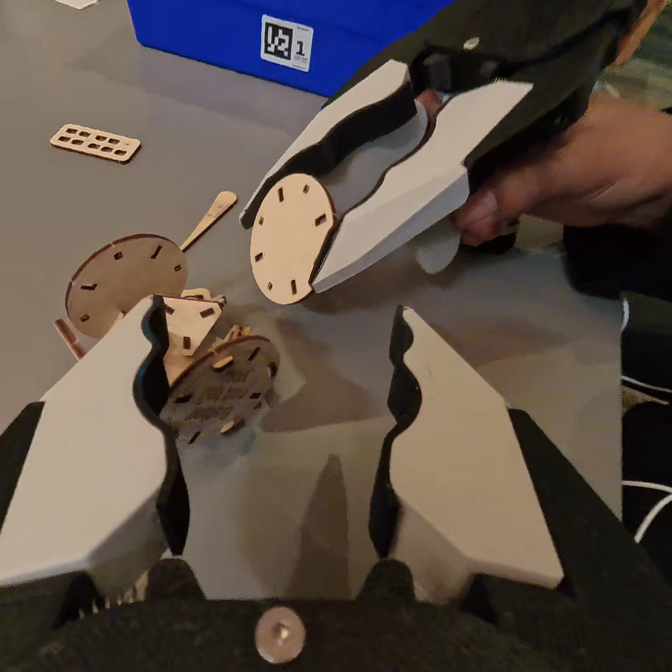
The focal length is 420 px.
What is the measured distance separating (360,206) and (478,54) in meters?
0.082

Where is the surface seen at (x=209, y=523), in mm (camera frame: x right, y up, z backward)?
(-50, -74, -159)

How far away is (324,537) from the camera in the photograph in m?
0.166

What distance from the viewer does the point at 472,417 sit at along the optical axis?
0.298ft

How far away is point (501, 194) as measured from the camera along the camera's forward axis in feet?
0.591

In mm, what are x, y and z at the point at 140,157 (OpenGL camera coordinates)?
(-131, 117, -272)

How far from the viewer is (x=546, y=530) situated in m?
0.070

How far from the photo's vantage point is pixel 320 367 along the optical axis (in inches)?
8.23

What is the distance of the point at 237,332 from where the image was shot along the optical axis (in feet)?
0.569

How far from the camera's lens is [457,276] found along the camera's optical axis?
0.869 feet

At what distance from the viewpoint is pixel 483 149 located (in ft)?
0.497

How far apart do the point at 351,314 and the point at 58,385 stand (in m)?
0.162

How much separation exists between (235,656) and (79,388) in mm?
66

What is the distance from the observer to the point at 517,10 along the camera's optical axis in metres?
0.182

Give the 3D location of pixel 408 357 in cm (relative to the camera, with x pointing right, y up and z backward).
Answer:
(1.7, -0.6, -10.7)
